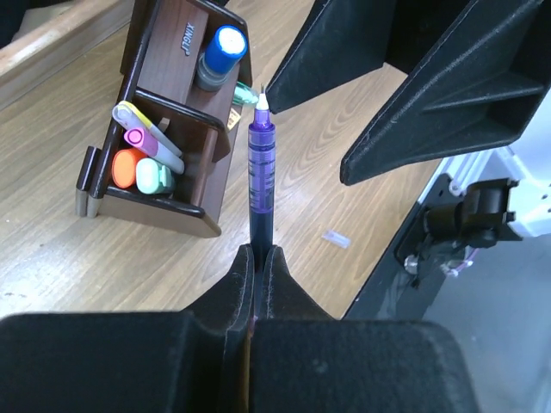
nearer the camera? the blue bottle @ (225, 47) or the markers @ (143, 163)
the markers

At what distance from the camera does the organizer @ (163, 83) appear? No need to be exact. Write numbers in words.
two hundred sixty-two millimetres

distance camera the purple pen @ (259, 172)
No need to be exact. Write numbers in words.
one hundred twenty millimetres

Between the spot at pixel (295, 47) and the spot at pixel (318, 297), which is further from where the shot was taken?
the spot at pixel (318, 297)

